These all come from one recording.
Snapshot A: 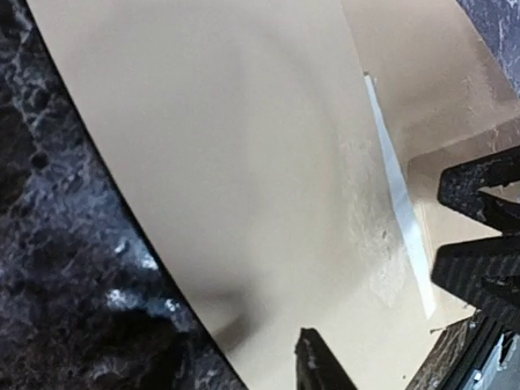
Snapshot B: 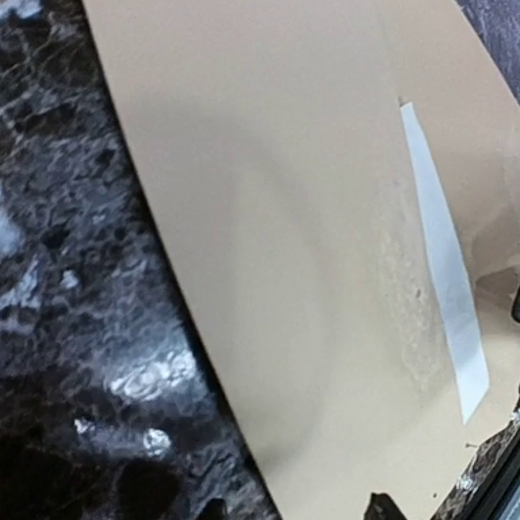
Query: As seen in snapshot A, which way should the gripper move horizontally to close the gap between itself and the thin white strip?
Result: right
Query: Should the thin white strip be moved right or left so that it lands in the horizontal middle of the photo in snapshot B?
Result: left
